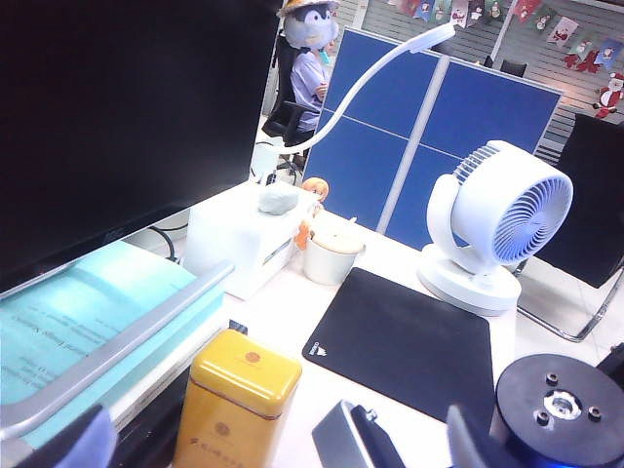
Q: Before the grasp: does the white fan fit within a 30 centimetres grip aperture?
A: Yes
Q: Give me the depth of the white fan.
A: 74.3 centimetres from the camera.
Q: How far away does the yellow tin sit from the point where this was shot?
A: 35.3 centimetres.
